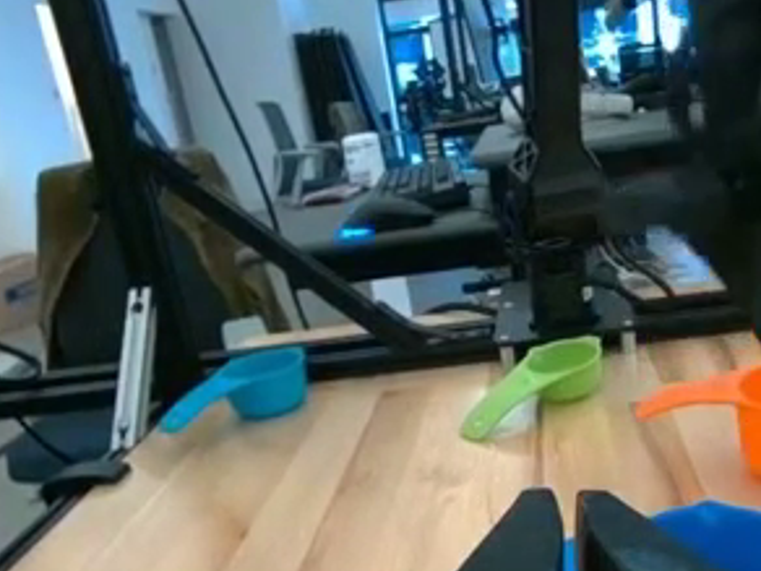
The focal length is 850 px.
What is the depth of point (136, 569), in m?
0.499
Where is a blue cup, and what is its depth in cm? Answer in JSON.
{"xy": [259, 381], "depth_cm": 69.4}
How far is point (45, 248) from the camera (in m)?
2.116
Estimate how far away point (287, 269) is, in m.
0.742
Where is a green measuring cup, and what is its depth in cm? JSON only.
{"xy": [561, 371], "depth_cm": 63.6}
